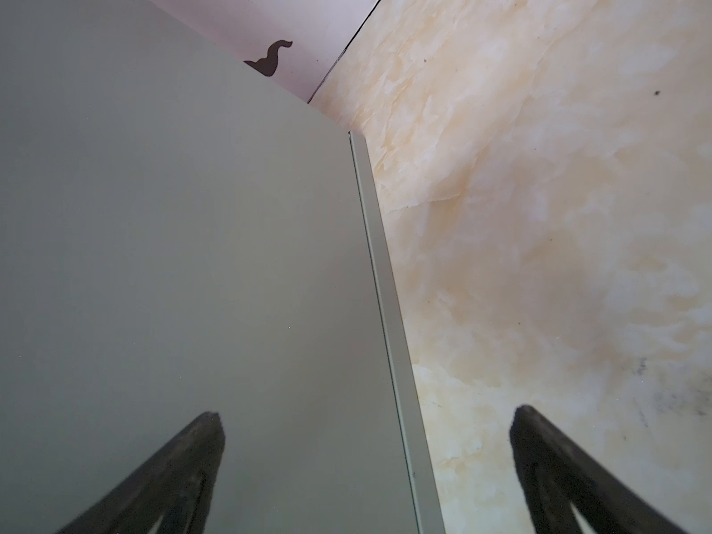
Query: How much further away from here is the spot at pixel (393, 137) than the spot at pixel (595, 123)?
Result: 12.1 cm
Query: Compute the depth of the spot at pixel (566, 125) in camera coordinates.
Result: 16.6 cm
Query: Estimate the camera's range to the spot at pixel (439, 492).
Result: 18.8 cm
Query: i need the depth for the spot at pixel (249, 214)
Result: 17.9 cm
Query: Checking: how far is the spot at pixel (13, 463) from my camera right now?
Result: 9.0 cm
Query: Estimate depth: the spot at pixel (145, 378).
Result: 11.7 cm
